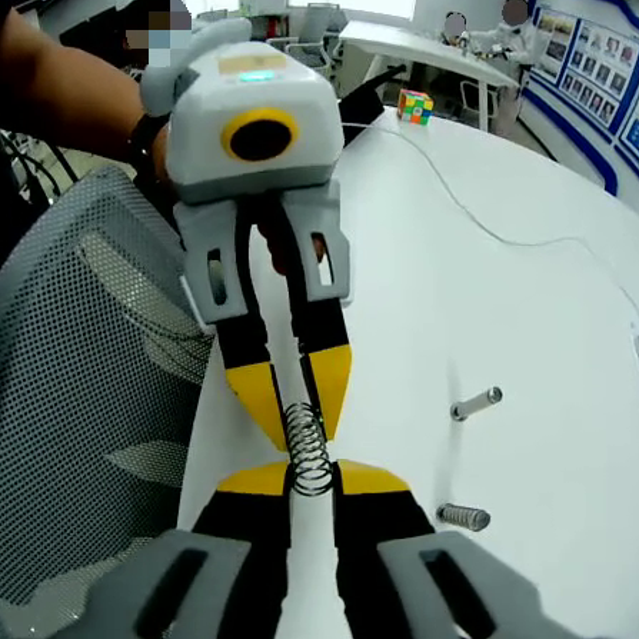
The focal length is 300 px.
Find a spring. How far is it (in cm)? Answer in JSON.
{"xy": [300, 431], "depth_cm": 12.9}
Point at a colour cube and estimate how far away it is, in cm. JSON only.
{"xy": [415, 106], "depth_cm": 44.7}
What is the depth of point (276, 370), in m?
0.239
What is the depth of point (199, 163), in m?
0.100
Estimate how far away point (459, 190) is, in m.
0.369
